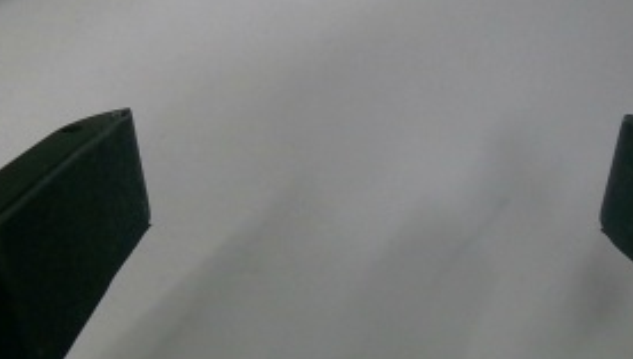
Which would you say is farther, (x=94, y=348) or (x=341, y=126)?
(x=341, y=126)

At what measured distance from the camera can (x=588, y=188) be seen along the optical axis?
12.8cm

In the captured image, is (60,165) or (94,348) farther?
(94,348)

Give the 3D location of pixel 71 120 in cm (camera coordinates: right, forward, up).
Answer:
(-7.1, 14.8, 1.8)

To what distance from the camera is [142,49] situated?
0.516 feet

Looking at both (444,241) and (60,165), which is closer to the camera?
(60,165)

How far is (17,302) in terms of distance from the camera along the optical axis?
0.065 meters

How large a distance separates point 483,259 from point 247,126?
0.240ft

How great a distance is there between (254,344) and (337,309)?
0.020 metres

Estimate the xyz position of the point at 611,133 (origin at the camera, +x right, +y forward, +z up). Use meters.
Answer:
(0.083, 0.135, 0.013)

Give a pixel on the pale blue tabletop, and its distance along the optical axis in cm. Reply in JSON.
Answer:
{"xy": [371, 42], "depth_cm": 15.3}

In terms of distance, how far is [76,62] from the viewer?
15.7 cm

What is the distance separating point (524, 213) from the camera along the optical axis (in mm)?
127

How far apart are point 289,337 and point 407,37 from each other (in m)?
0.095

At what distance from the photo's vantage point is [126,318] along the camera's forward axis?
0.123 m

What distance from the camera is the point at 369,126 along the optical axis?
14.0 cm

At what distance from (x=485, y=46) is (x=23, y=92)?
14.2 centimetres

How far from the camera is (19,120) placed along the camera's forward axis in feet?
0.489
